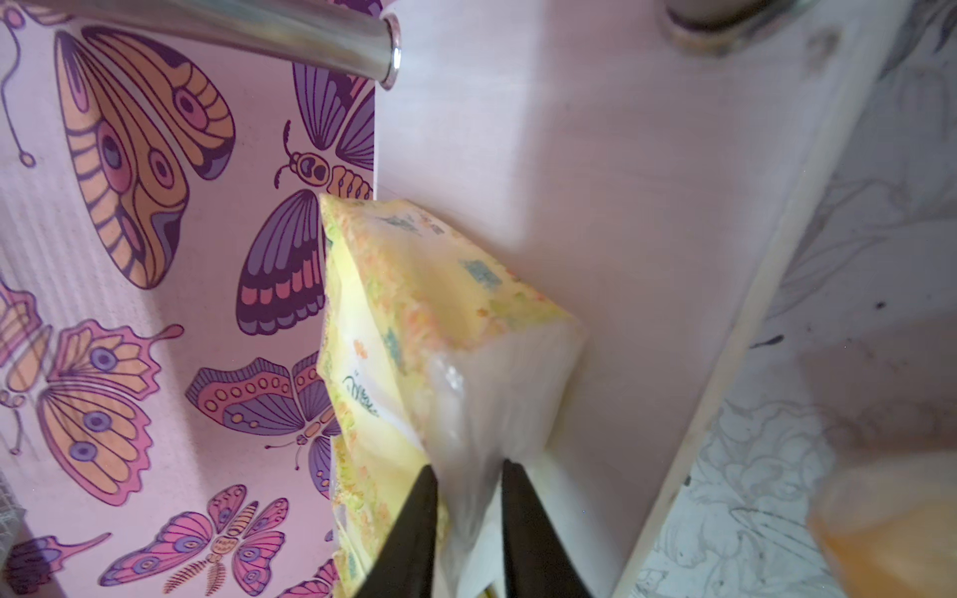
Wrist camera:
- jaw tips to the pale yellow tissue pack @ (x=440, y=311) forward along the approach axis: 1.1 centimeters
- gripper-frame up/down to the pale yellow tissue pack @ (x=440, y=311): Up by 4.7 centimeters
